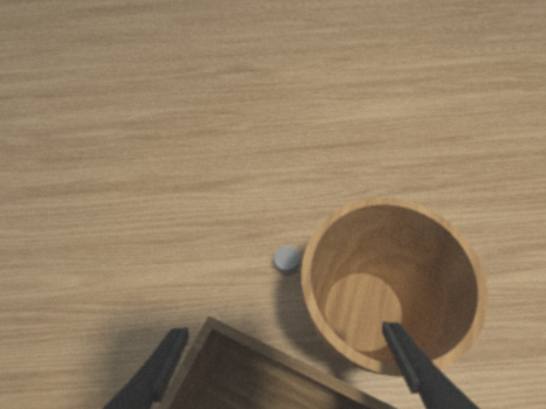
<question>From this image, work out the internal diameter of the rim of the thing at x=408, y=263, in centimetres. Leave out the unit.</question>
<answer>7.1</answer>
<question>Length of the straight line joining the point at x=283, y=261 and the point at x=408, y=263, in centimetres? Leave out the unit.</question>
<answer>7.7</answer>
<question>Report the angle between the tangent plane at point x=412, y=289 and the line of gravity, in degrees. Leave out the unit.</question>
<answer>13</answer>
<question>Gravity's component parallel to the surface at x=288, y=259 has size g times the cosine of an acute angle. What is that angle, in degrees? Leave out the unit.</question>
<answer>89</answer>
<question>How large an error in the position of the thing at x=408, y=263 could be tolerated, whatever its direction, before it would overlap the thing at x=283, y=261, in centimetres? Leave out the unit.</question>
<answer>1.8</answer>
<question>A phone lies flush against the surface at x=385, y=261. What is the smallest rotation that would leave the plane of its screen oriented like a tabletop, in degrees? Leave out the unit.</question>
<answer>77</answer>
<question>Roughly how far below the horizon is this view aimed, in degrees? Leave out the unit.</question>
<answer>60</answer>
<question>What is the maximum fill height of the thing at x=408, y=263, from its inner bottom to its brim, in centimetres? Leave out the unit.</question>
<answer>7.5</answer>
